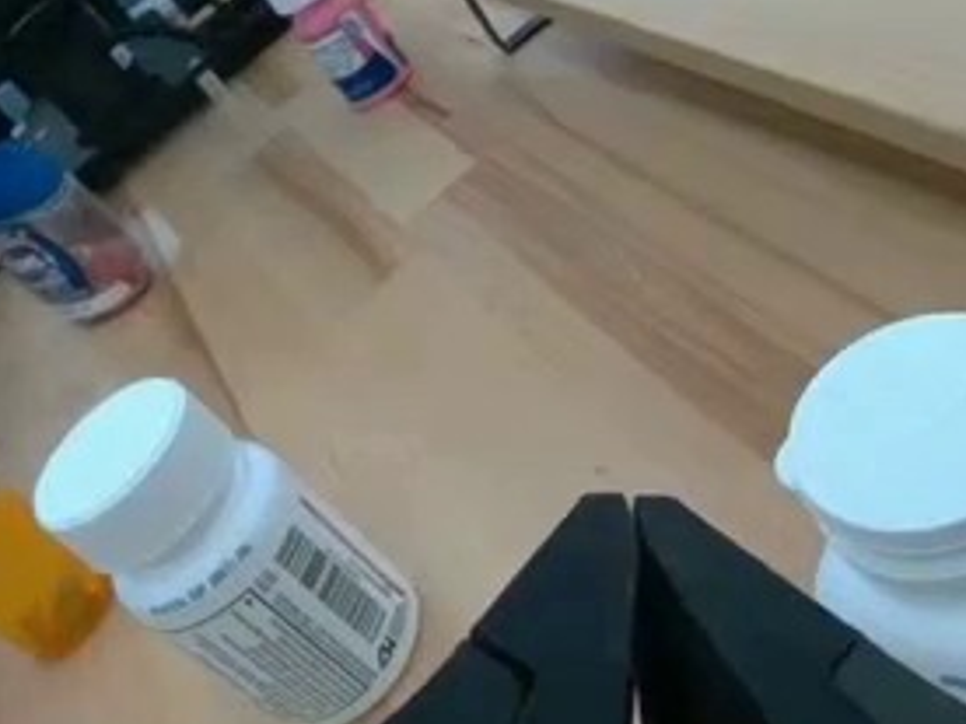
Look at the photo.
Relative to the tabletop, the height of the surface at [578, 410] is 0.0 centimetres.
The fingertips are 13.2 centimetres off the tabletop.
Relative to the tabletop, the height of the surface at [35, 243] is 5.1 centimetres.
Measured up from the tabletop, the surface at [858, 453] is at 8.4 centimetres.
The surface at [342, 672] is 1.9 centimetres above the tabletop.
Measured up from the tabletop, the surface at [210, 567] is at 6.7 centimetres.
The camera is 21.3 centimetres above the tabletop.
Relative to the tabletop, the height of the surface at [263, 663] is 3.5 centimetres.
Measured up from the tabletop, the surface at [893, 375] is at 8.5 centimetres.
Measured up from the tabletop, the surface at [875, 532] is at 8.3 centimetres.
